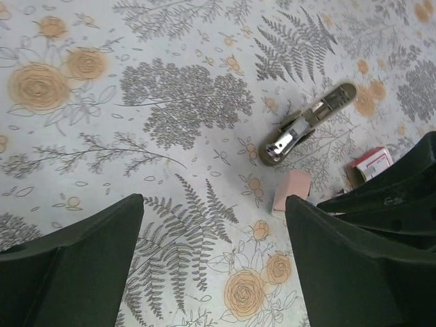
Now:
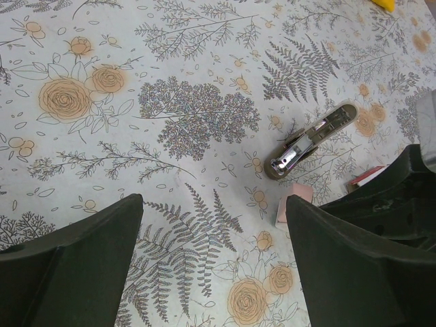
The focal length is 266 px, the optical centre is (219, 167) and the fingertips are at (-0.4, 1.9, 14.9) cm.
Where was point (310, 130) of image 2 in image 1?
[307, 112]
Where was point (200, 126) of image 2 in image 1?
[189, 112]
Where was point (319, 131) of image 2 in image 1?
[317, 112]
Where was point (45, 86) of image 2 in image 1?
[14, 74]
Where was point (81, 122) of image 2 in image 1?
[58, 113]
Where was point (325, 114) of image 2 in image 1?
[323, 94]
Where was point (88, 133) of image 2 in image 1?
[67, 125]
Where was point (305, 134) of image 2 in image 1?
[302, 116]
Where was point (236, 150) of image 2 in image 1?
[228, 136]
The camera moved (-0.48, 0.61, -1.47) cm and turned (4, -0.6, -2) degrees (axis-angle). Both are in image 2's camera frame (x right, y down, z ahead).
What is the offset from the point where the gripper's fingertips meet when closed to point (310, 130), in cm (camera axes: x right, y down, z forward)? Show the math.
Same point in image 1: (307, 112)
Lens distortion: small
Without the rotation = (307, 112) rotated by (-4, 0.6, 2) degrees = (311, 134)
Disparity in y = 134 − 130 = 4 px, too small to triangulate
Estimated depth ≈ 28.7 cm
Right of the camera = (x − centre x) × depth ÷ focal length = (310 − 219) × 28.7 ÷ 266 = 9.8 cm
Down from the camera = (y − centre y) × depth ÷ focal length = (130 − 167) × 28.7 ÷ 266 = -4.0 cm
Offset = (right, down, depth) − fingertips = (9.8, -4.0, 28.7) − (-0.4, 1.9, 14.9) = (10.2, -5.9, 13.8) cm
Is that point where the fingertips would close? no
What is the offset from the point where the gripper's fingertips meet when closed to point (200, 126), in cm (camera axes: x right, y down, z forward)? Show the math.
Same point in image 1: (189, 112)
Lens distortion: small
Without the rotation = (189, 112) rotated by (-4, 0.6, 2) degrees = (194, 130)
Disparity in x = 194 − 200 = -6 px, too small to triangulate
Estimated depth ≈ 26.6 cm
Right of the camera = (x − centre x) × depth ÷ focal length = (200 − 219) × 26.6 ÷ 266 = -1.9 cm
Down from the camera = (y − centre y) × depth ÷ focal length = (126 − 167) × 26.6 ÷ 266 = -4.1 cm
Offset = (right, down, depth) − fingertips = (-1.9, -4.1, 26.6) − (-0.4, 1.9, 14.9) = (-1.5, -6.0, 11.7) cm
Is that point where the fingertips would close? no
